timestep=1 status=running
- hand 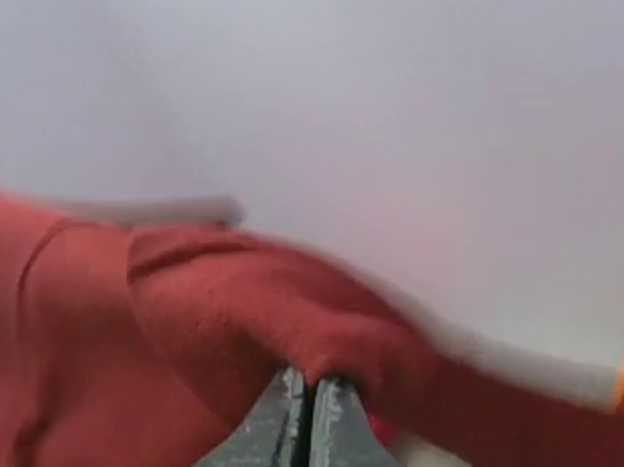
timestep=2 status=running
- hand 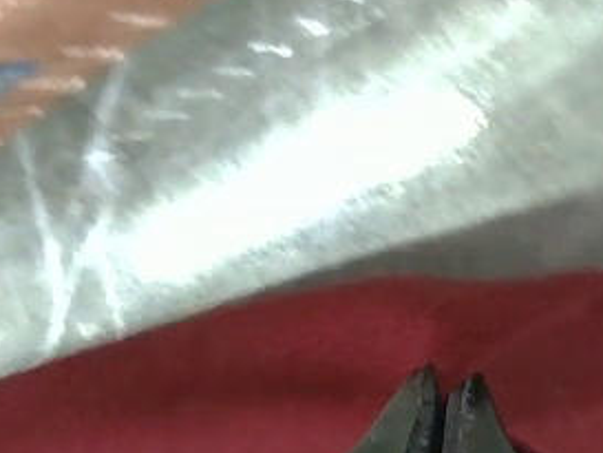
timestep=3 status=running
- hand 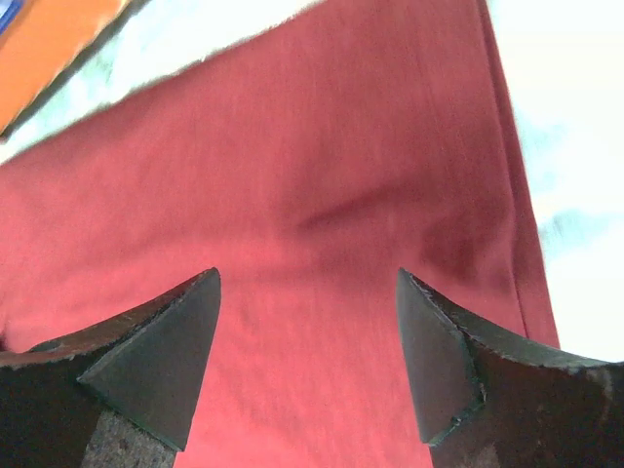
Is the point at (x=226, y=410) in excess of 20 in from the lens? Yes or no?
no
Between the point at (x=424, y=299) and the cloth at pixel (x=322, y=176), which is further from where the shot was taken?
Out of the cloth at pixel (x=322, y=176) and the point at (x=424, y=299), the one further from the camera is the cloth at pixel (x=322, y=176).
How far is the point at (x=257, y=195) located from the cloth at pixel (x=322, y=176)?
The real-world distance between the point at (x=257, y=195) and the cloth at pixel (x=322, y=176) is approximately 1.4 in.
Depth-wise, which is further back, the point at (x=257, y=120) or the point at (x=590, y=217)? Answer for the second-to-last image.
Of the point at (x=257, y=120) and the point at (x=590, y=217), the one with the larger depth is the point at (x=257, y=120).
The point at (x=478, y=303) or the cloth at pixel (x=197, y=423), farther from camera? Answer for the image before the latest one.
When the point at (x=478, y=303) and the cloth at pixel (x=197, y=423) are compared by camera distance, the farther is the cloth at pixel (x=197, y=423).
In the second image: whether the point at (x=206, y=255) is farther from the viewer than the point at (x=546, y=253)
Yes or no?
yes
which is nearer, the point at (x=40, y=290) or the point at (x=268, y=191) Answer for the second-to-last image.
Measured from the camera, the closer of the point at (x=40, y=290) and the point at (x=268, y=191) is the point at (x=268, y=191).
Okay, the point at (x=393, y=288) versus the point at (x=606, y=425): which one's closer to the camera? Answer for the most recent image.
Out of the point at (x=393, y=288) and the point at (x=606, y=425), closest to the camera is the point at (x=606, y=425).
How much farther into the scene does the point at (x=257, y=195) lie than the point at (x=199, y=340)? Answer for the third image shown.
Behind the point at (x=199, y=340), at a greater camera distance, sits the point at (x=257, y=195), by 2.2 in.
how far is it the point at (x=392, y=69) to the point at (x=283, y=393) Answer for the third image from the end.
A straight line from the point at (x=392, y=69) to the point at (x=283, y=393) would be 26.5 in long.
